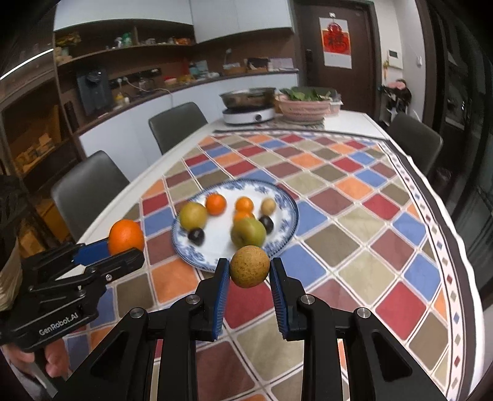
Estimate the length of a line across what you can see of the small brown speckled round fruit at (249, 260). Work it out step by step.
Actual size: about 2.7 cm
Opposite edges: (249, 245), (249, 287)
Apparent size = 287 - 245 = 42 px
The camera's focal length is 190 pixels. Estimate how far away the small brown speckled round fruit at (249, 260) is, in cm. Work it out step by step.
Distance = focal length * actual size / apparent size = 190 * 2.7 / 42 = 12.2 cm
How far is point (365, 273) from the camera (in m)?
0.217
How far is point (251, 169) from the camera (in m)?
0.460
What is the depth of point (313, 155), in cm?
48.4
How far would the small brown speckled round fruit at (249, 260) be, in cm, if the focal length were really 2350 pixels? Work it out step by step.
Distance = focal length * actual size / apparent size = 2350 * 2.7 / 42 = 151.1 cm
